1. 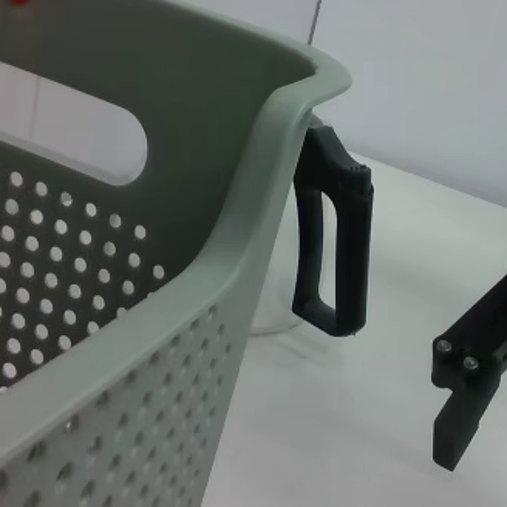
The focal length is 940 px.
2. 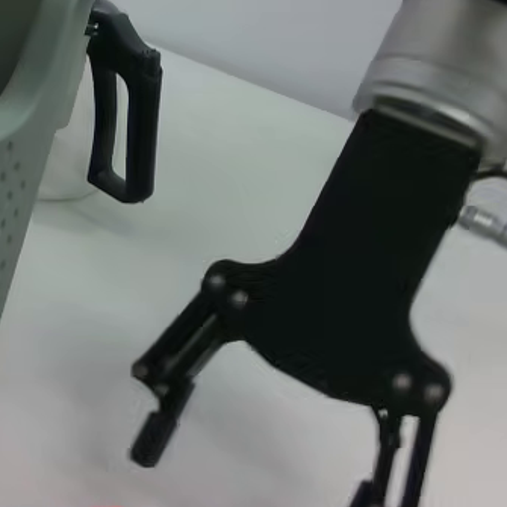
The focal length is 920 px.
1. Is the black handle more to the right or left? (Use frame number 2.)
left
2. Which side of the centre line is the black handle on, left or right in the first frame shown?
right
